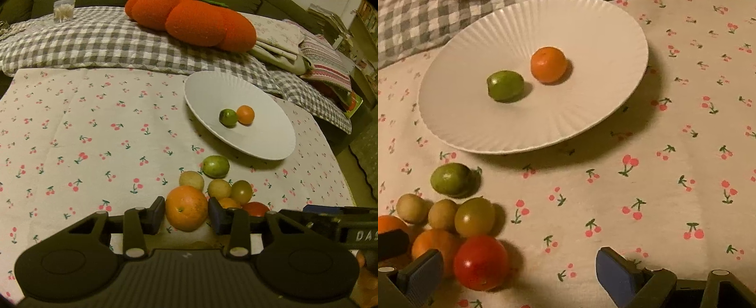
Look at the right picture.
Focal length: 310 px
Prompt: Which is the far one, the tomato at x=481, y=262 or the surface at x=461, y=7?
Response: The surface at x=461, y=7

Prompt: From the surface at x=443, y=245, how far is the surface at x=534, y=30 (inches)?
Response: 9.5 in

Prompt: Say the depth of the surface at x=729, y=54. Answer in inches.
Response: 10.7 in

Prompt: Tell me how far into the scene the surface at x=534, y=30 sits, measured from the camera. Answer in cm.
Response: 31.6 cm

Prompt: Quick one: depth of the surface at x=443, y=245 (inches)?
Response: 7.5 in

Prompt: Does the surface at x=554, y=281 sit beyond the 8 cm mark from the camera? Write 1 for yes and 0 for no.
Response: 1

